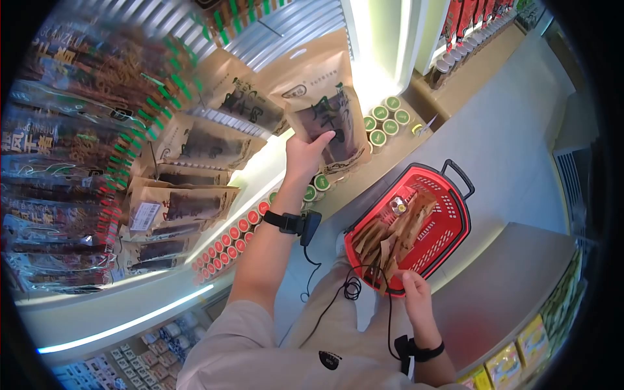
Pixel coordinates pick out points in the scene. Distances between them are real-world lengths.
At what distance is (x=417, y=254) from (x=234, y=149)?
0.876m

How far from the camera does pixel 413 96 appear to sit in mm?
645

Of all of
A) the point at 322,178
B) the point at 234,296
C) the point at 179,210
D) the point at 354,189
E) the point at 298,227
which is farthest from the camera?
the point at 354,189

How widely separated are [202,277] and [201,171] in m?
0.578

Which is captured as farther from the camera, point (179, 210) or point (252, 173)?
point (252, 173)

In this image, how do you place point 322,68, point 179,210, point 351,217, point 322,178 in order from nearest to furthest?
point 322,68 → point 179,210 → point 322,178 → point 351,217

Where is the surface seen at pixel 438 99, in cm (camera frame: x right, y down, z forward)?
(56.9, -37.8, 62.0)

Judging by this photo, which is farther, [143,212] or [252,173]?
[252,173]

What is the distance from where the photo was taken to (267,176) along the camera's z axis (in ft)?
2.469

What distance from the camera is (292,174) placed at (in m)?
0.366

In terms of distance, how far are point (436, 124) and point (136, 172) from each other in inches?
39.83

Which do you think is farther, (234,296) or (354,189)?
(354,189)

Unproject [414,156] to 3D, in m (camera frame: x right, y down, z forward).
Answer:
(0.648, -0.198, 0.997)

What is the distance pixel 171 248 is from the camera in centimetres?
63.4

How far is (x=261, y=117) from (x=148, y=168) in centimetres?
30.9

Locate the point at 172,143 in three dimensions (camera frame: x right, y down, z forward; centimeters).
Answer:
(-26.5, -10.0, 34.7)

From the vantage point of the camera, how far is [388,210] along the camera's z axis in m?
0.997

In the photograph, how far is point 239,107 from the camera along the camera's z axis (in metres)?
0.379

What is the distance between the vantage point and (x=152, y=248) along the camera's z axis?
1.713ft

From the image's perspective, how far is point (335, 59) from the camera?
0.765 feet

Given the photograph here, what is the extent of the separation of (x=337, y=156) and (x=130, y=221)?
490mm

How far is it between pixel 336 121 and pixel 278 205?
183 millimetres

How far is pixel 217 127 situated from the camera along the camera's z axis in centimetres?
42.8
